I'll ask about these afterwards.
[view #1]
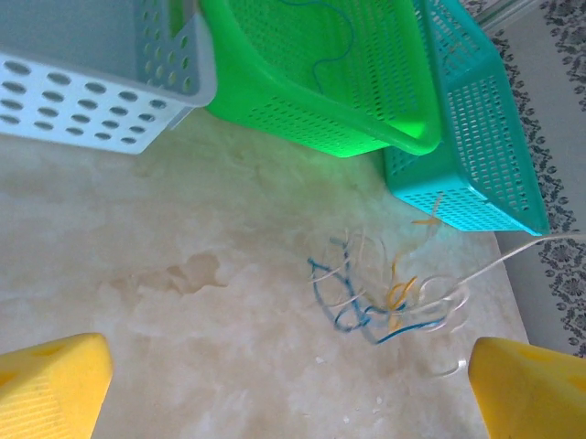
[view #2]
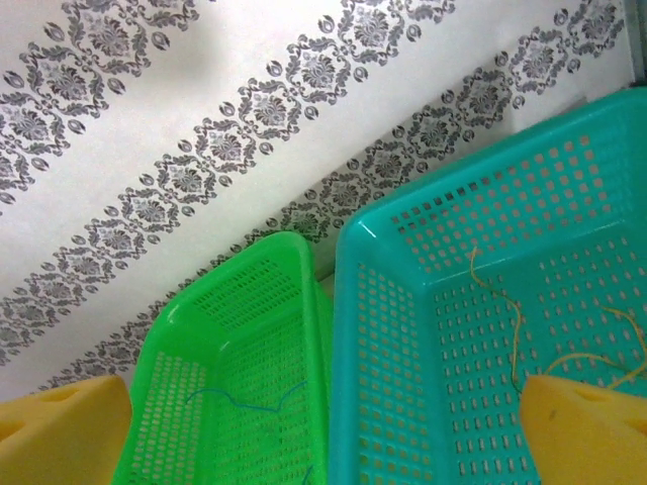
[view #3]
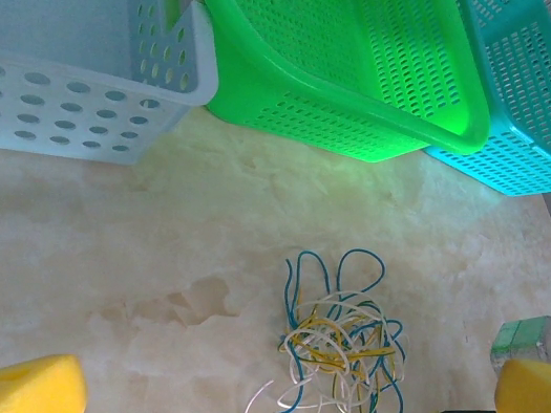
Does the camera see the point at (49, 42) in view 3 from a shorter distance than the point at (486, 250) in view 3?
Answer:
Yes.
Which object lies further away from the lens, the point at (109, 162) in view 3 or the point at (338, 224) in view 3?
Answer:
The point at (338, 224) in view 3.
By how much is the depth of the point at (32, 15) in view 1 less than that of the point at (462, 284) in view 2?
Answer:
15.4 cm.
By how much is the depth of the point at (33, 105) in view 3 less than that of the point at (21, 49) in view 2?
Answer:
14.6 cm.
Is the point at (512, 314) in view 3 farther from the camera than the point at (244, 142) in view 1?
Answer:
Yes.
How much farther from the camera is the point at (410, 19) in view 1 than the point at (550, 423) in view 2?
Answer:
31.1 cm.
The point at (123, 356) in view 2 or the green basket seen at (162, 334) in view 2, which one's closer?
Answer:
The green basket seen at (162, 334) in view 2.
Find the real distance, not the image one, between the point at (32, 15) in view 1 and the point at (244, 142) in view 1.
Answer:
16.4 cm.
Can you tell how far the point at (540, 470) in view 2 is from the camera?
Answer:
8.6 cm.
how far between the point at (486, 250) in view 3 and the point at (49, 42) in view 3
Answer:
45.2 cm.
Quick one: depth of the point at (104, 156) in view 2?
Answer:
39.3 cm.
